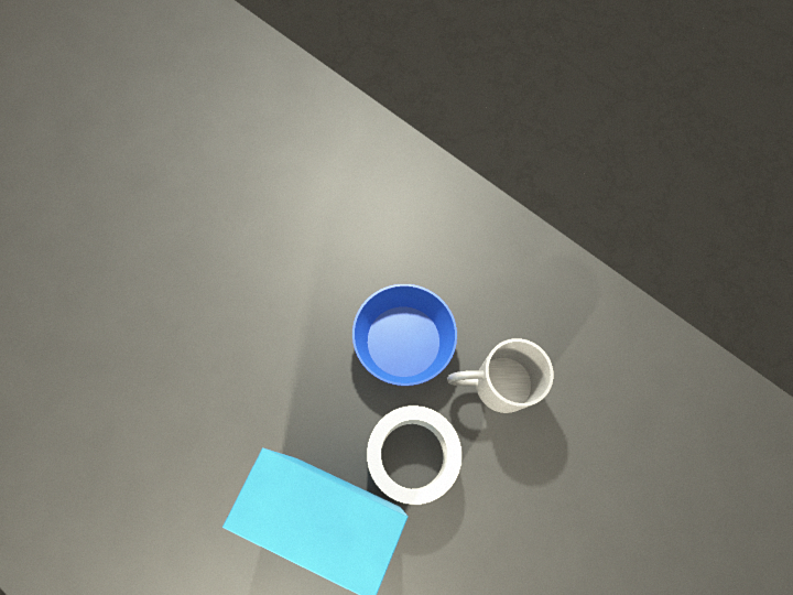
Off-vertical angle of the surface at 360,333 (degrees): 21
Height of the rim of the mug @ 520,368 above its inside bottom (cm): 8
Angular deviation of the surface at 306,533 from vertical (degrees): 90
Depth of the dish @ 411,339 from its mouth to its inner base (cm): 4
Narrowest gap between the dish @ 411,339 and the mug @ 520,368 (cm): 1
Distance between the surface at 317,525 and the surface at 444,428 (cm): 22
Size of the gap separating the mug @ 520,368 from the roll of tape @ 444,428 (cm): 4
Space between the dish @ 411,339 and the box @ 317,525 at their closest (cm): 12
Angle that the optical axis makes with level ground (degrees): 71
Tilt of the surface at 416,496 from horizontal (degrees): 0
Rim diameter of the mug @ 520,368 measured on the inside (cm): 7
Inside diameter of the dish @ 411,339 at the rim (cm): 12
